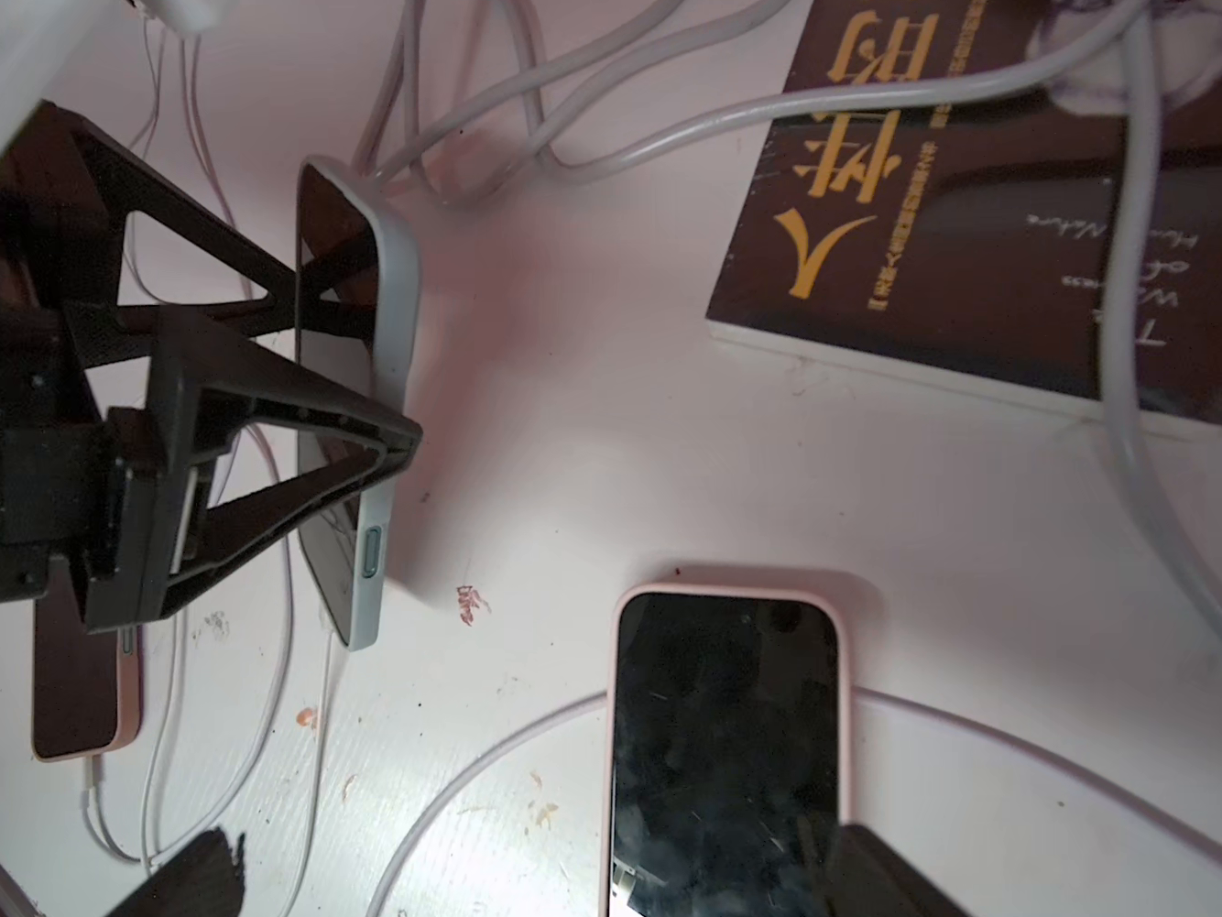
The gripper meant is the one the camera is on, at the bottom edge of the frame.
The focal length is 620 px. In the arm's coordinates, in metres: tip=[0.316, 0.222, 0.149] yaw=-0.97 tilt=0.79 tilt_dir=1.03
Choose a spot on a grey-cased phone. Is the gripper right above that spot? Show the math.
Grey-cased phone: pixel (393, 289)
Where the gripper would land: (670, 765)
Gap right in the picture ≈ -0.045 m
Gap up in the picture ≈ 0.116 m
Picture right, in the arm's axes = (cos(yaw), sin(yaw)) = (cos(-0.97), sin(-0.97)) = (0.565, -0.825)
Picture up, in the arm's axes = (-sin(yaw), cos(yaw)) = (0.825, 0.565)
Move = gap right × picture right + gap up × picture up = -0.045 × (0.565, -0.825) + 0.116 × (0.825, 0.565) = (0.070, 0.103) m
Target = tip + move = (0.316, 0.222) + (0.070, 0.103) = (0.386, 0.325) m
Length of the move = √(0.070² + 0.103²) = 0.125 m
Lined up (within 0.02 m)? 0.125 ≥ 0.02, so no
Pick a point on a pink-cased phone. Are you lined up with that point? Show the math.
Pink-cased phone: pixel (723, 783)
Where the gripper would land: (670, 765)
Gap right in the picture ≈ 0.017 m
Gap up in the picture ≈ -0.004 m
Picture right, in the arm's axes = (cos(yaw), sin(yaw)) = (cos(-0.97), sin(-0.97)) = (0.565, -0.825)
Picture up, in the arm's axes = (-sin(yaw), cos(yaw)) = (0.825, 0.565)
Move = gap right × picture right + gap up × picture up = 0.017 × (0.565, -0.825) + (-0.004) × (0.825, 0.565) = (0.006, -0.016) m
Target = tip + move = (0.316, 0.222) + (0.006, -0.016) = (0.322, 0.206) m
Length of the move = √(0.006² + (-0.016)²) = 0.017 m
Lined up (within 0.02 m)? 0.017 < 0.02, so yes
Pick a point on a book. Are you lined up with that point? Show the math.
Book: pixel (938, 289)
Where the gripper would land: (670, 765)
Gap right in the picture ≈ 0.093 m
Gap up in the picture ≈ 0.140 m
Picture right, in the arm's axes = (cos(yaw), sin(yaw)) = (cos(-0.97), sin(-0.97)) = (0.565, -0.825)
Picture up, in the arm's axes = (-sin(yaw), cos(yaw)) = (0.825, 0.565)
Move = gap right × picture right + gap up × picture up = 0.093 × (0.565, -0.825) + 0.140 × (0.825, 0.565) = (0.168, 0.002) m
Target = tip + move = (0.316, 0.222) + (0.168, 0.002) = (0.484, 0.224) m
Length of the move = √(0.168² + 0.002²) = 0.168 m
Lined up (within 0.02 m)? 0.168 ≥ 0.02, so no
